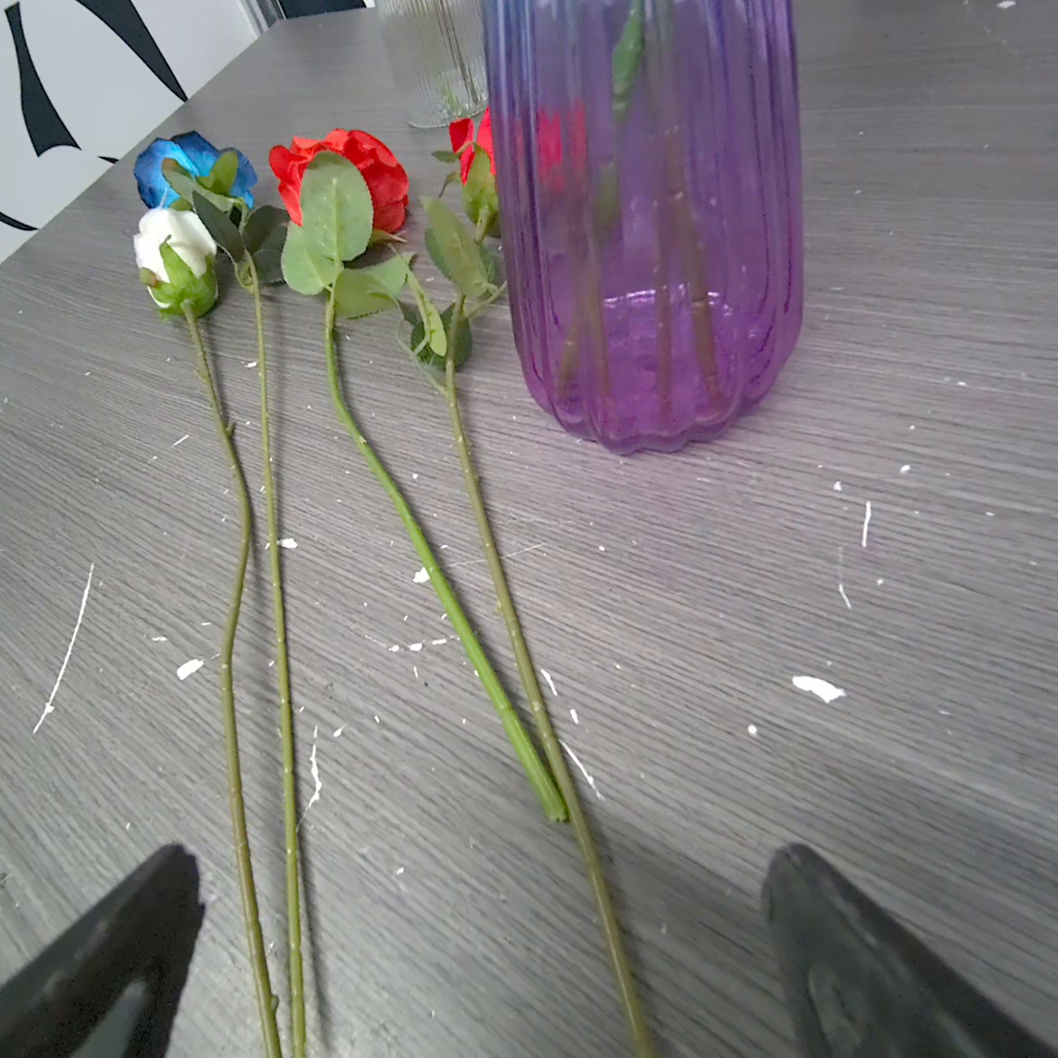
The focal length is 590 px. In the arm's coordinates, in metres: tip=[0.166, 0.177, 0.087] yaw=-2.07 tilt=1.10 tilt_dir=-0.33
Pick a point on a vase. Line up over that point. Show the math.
Vase: pixel (644, 97)
Spot straight below the gripper: (581, 914)
Error right in the picture ≈ 0.053 m
Error up in the picture ≈ 0.169 m
Picture right, in the arm's axes = (cos(yaw), sin(yaw)) = (cos(-2.07), sin(-2.07)) = (-0.479, -0.878)
Picture up, in the arm's axes = (-sin(yaw), cos(yaw)) = (0.878, -0.479)
Move = error right · picture right + error up · picture up = 0.053 · (-0.479, -0.878) + 0.169 · (0.878, -0.479) = (0.123, -0.127) m
New position = tip + move = (0.166, 0.177) + (0.123, -0.127) = (0.289, 0.050) m
Length of the move = √(0.123² + (-0.127)²) = 0.177 m
Already lined up (within 0.02 m)? 0.177 ≥ 0.02, so no
